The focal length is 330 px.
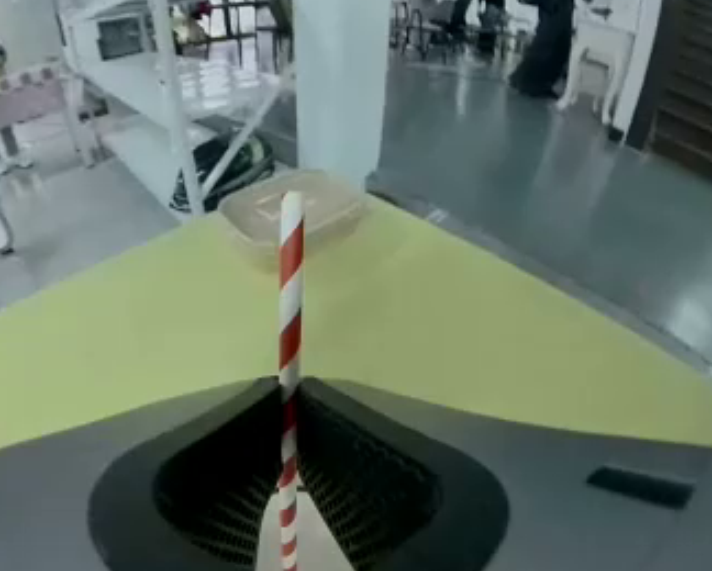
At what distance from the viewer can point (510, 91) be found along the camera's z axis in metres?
2.63

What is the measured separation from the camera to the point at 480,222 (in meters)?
1.15

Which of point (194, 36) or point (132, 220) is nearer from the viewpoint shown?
point (132, 220)

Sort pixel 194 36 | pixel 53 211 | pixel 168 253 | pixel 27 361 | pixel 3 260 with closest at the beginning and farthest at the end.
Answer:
pixel 27 361 < pixel 168 253 < pixel 3 260 < pixel 53 211 < pixel 194 36

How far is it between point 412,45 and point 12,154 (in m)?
4.71

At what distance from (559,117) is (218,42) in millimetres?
5121

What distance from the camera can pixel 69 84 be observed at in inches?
50.94

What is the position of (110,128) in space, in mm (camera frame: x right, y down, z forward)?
(-1802, -1125, 1835)

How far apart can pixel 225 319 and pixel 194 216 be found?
899 mm

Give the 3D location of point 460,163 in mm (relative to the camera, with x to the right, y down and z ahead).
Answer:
(497, -542, 1466)

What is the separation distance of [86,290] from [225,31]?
6.01 meters

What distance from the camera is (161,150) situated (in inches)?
61.01

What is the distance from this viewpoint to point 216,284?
0.33 meters

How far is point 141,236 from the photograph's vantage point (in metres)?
1.36

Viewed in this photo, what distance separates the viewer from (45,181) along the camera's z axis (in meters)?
1.59

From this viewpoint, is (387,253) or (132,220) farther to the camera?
(132,220)

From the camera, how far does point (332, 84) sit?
915 mm
